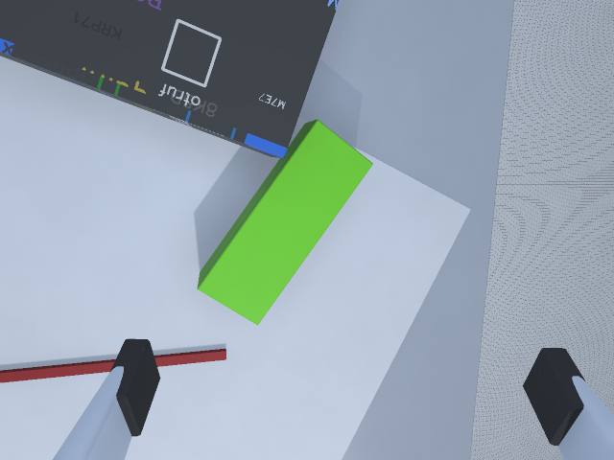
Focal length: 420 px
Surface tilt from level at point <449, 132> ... 0°
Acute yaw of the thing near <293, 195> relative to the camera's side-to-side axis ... 54°
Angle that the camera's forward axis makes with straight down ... 16°
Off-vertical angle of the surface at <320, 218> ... 90°
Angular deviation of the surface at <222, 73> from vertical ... 90°
